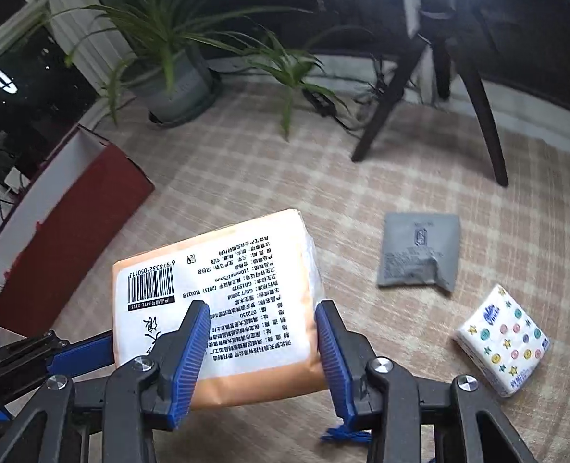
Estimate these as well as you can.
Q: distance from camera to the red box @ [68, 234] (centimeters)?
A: Somewhere near 30.3 centimeters.
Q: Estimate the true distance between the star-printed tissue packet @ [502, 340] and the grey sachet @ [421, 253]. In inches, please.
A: About 4.0 inches.
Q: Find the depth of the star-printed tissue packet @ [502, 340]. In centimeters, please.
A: It's roughly 16.2 centimeters from the lens.
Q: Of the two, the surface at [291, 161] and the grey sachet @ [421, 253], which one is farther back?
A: Probably the surface at [291, 161].
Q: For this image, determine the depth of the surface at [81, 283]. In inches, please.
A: Depth: 13.5 inches.
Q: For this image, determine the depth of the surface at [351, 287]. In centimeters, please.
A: About 24.8 centimeters.
